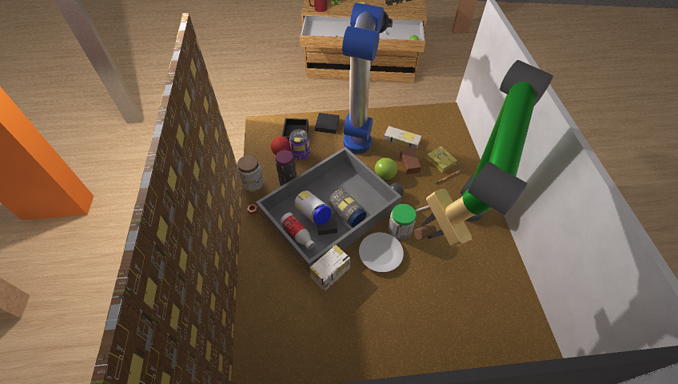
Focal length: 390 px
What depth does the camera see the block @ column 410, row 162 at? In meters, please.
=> 1.50 m
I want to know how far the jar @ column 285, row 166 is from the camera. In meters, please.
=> 1.35 m
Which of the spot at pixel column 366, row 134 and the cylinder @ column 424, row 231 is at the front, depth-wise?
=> the cylinder @ column 424, row 231
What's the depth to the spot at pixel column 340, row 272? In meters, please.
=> 1.23 m
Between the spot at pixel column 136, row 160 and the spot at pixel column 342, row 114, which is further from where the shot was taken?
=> the spot at pixel column 136, row 160
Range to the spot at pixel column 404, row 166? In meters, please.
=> 1.52 m
